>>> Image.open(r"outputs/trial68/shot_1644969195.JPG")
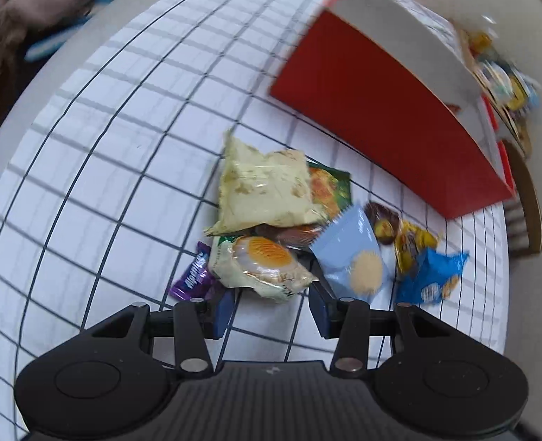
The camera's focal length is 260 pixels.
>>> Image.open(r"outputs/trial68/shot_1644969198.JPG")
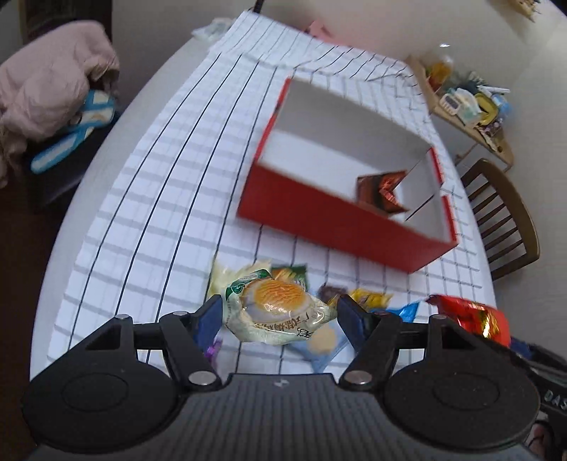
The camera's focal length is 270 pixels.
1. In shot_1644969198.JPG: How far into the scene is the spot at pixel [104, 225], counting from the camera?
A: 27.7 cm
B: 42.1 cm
A
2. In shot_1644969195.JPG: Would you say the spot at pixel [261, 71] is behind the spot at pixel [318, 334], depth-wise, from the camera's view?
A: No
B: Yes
B
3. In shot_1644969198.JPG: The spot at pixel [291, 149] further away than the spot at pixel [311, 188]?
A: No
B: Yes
B
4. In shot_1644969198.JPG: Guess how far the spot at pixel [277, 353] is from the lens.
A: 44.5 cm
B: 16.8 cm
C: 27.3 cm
C
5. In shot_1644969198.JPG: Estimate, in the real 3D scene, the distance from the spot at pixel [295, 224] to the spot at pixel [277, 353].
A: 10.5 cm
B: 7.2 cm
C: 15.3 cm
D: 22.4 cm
C
